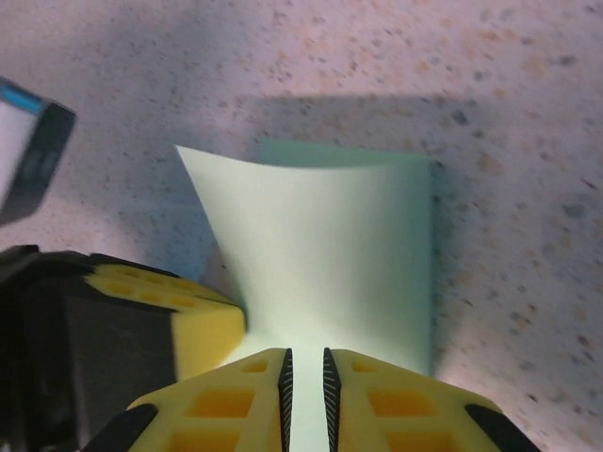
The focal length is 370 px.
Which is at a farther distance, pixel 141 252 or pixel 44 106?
pixel 141 252

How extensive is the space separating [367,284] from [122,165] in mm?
184

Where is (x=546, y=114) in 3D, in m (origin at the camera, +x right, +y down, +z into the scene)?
(0.065, -0.031, 0.098)

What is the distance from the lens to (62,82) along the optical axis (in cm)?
29.5

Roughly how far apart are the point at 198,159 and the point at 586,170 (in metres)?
0.157

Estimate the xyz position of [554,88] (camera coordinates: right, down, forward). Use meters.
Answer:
(0.067, -0.037, 0.097)

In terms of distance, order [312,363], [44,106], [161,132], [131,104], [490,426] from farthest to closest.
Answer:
[131,104], [161,132], [312,363], [44,106], [490,426]

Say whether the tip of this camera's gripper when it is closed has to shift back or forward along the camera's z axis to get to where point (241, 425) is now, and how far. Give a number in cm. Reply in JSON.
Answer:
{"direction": "back", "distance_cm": 3.5}

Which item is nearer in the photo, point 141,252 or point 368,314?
point 368,314

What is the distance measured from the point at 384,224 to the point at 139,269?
11.1 cm

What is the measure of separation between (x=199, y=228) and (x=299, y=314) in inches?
2.87

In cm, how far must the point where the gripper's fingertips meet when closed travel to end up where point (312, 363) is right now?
5.2

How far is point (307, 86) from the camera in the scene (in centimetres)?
14.6

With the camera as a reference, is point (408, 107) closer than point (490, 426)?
No

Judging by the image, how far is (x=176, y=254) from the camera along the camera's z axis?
0.197m

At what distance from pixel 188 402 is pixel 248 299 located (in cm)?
9.8

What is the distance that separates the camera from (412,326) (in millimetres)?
118

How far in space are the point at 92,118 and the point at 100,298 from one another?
19.2 centimetres

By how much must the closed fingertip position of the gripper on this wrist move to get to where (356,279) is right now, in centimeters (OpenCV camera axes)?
(1.7, -1.7, 3.6)

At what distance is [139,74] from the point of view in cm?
22.3

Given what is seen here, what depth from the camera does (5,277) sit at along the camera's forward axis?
120 mm

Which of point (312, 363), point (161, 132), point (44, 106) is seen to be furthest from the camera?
point (161, 132)

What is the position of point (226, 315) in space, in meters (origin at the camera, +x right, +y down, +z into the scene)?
(-0.031, 0.035, 0.149)

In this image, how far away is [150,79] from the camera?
0.707ft

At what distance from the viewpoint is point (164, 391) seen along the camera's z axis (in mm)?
68

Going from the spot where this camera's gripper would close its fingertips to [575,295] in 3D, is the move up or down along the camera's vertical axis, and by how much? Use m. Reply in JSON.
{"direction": "up", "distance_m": 0.018}

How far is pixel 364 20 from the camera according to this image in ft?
0.429
